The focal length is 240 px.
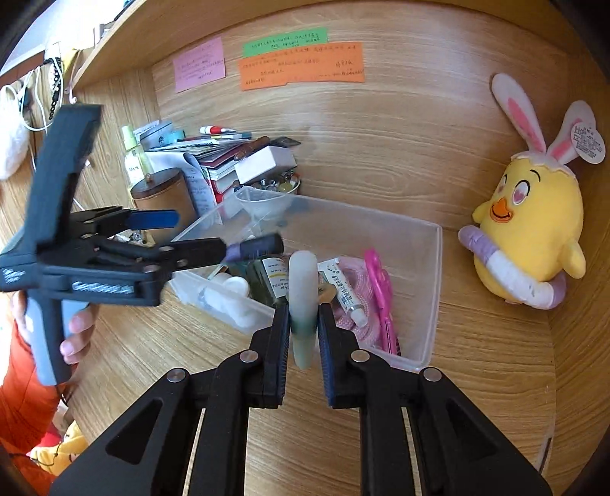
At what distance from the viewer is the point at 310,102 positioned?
301mm

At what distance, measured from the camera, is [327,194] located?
387 millimetres

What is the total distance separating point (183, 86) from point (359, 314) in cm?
51.3

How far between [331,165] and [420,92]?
7.21 inches

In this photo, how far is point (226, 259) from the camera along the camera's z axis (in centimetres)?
25.2

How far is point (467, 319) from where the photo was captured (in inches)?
8.00

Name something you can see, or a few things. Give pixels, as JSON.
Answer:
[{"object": "clear plastic bin", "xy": [431, 290]}, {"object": "yellow chick plush", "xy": [530, 229]}]

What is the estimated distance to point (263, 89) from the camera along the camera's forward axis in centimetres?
31.2

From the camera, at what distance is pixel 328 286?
0.604 feet

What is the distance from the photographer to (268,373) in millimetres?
71

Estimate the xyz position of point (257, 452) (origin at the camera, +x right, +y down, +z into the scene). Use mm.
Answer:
(-34, 156, 134)

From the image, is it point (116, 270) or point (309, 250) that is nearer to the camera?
point (116, 270)

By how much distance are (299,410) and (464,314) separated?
0.199 meters

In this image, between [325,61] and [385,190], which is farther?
[385,190]

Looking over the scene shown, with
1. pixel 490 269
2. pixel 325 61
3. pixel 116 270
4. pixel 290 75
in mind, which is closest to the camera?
pixel 116 270

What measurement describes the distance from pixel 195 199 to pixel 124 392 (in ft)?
1.039

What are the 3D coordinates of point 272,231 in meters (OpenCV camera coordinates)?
(-0.040, -0.032, 0.337)

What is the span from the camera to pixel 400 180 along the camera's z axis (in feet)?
1.045
